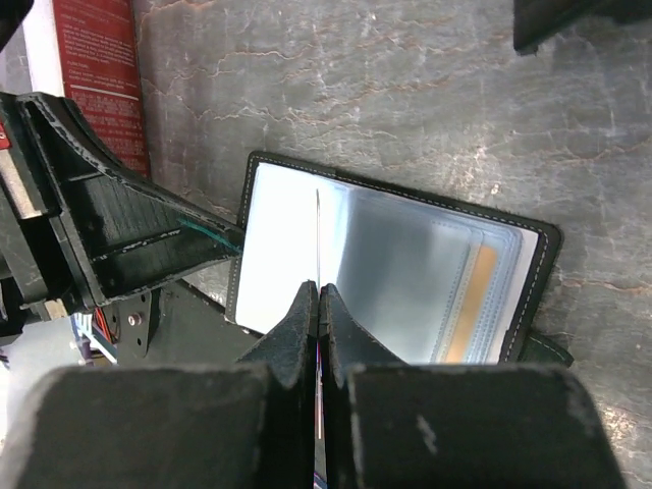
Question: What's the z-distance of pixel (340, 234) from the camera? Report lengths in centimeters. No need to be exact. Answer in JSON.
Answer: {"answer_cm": 20}

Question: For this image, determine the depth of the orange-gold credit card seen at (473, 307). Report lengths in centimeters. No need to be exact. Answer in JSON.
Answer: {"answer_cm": 17}

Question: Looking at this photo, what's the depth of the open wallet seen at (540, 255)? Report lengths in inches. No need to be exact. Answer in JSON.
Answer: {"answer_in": 6}

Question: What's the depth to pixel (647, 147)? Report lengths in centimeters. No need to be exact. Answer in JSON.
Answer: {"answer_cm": 13}

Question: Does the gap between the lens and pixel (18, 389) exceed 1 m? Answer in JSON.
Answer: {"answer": false}

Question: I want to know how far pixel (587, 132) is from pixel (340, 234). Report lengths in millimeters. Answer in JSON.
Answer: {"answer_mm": 108}

